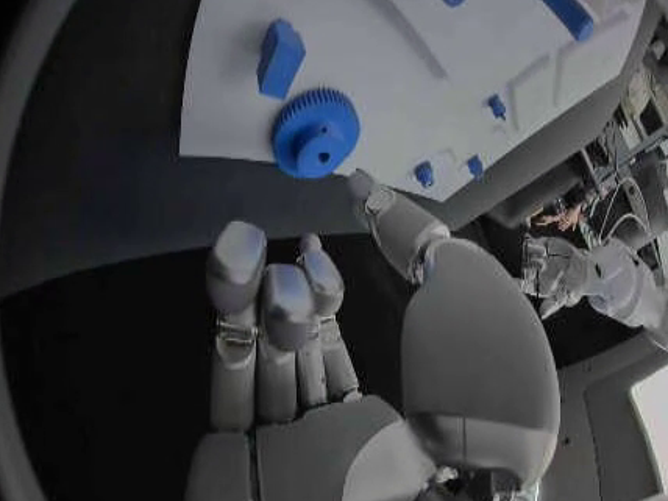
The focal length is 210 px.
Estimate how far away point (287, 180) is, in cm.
17.0
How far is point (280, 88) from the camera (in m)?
0.072
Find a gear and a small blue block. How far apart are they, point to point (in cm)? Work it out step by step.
Gear: at (317, 133), depth ≈ 11.8 cm
Small blue block: at (280, 56), depth ≈ 6.0 cm
Difference across the image ≈ 0.5 cm
Depth difference = 11.8 - 6.0 = 5.8 cm
Distance = √(difference across the image² + depth difference²) = √(0.5² + 5.8²) = 5.8 cm
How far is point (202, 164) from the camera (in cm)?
11.1
